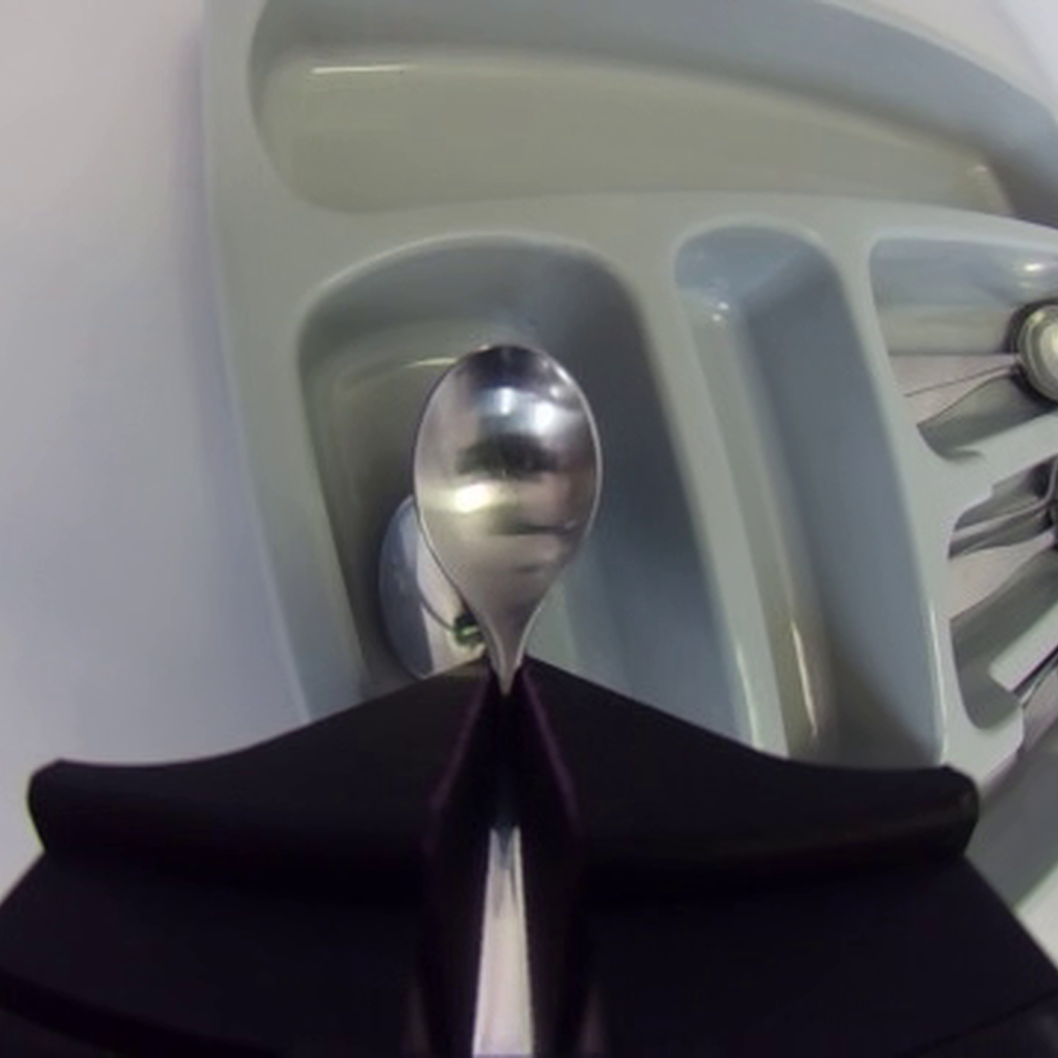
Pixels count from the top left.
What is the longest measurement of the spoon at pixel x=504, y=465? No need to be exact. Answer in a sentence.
Physically, the spoon at pixel x=504, y=465 is about 5cm in length.
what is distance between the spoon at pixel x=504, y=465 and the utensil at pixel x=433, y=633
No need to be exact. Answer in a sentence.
The distance of the spoon at pixel x=504, y=465 from the utensil at pixel x=433, y=633 is about 3cm.
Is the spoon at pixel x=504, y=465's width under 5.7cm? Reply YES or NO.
YES
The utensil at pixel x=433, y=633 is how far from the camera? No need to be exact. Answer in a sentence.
By my estimate, the utensil at pixel x=433, y=633 is 11cm from the camera.
